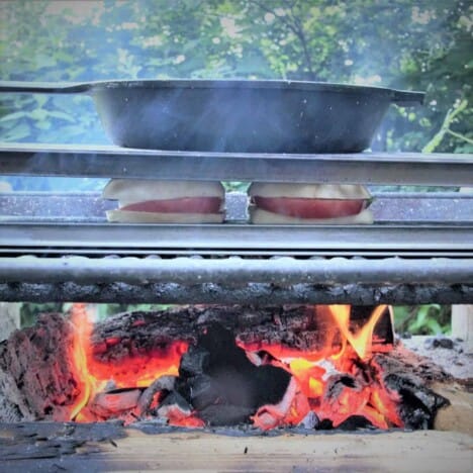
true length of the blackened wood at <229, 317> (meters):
0.293
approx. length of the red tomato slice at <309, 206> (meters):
0.097
